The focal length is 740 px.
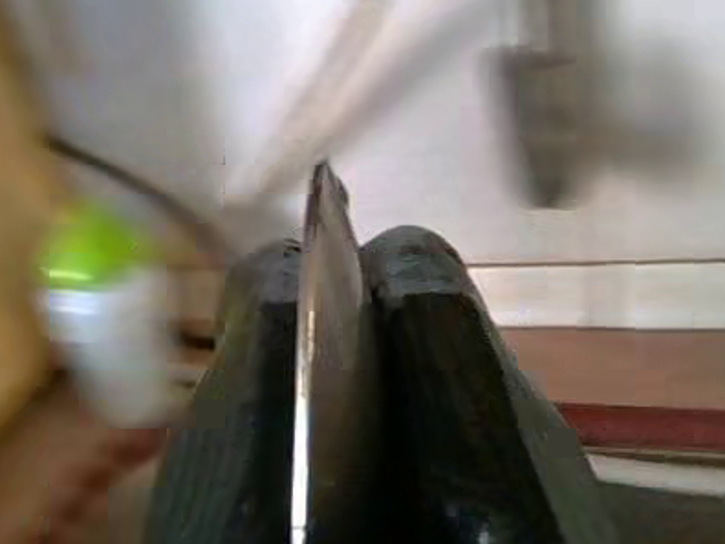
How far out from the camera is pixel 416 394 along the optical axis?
6.5 cm

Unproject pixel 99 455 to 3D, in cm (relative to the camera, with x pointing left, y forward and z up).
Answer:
(12.9, 35.7, -9.0)

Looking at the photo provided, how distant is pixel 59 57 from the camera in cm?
39.5

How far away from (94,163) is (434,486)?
0.396 metres

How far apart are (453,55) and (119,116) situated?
18.9 cm

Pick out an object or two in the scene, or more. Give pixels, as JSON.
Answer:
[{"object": "thin flat utensil", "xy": [324, 332]}]

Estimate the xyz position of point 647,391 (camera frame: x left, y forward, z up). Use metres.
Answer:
(-0.128, 0.355, -0.053)

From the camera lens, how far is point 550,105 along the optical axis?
0.284 metres

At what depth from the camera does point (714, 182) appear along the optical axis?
13.85 inches

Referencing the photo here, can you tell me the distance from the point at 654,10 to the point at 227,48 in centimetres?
20.1

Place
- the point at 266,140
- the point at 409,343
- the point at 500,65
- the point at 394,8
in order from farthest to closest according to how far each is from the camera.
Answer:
the point at 266,140 → the point at 394,8 → the point at 500,65 → the point at 409,343

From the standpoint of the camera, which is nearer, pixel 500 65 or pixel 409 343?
pixel 409 343

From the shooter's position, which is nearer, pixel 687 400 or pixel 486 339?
pixel 486 339

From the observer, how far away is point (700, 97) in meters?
0.336

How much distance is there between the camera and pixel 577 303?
1.293 feet

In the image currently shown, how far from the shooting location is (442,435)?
0.203ft

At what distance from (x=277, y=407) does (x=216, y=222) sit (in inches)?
14.26

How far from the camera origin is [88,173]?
1.363 ft
